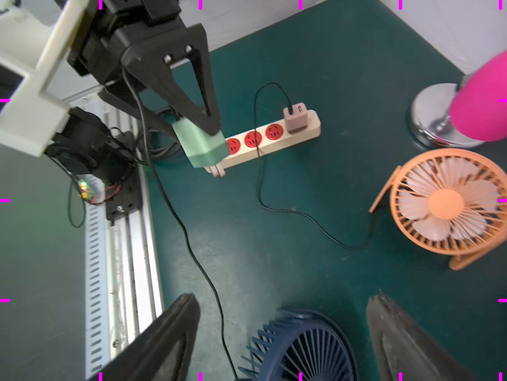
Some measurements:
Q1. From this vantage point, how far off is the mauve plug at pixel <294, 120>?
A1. 15.2 inches

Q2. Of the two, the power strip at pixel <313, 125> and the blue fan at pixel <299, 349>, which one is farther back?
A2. the power strip

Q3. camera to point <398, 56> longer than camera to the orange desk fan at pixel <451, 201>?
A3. yes

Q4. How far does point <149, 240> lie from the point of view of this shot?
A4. 17.1 inches

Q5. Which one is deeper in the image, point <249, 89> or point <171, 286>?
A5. point <249, 89>

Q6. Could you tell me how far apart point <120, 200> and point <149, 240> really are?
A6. 4.3 inches

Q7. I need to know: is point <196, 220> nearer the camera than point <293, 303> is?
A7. no

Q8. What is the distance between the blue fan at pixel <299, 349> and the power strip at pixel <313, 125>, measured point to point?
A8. 13.6 inches

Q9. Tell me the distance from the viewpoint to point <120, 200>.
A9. 18.7 inches

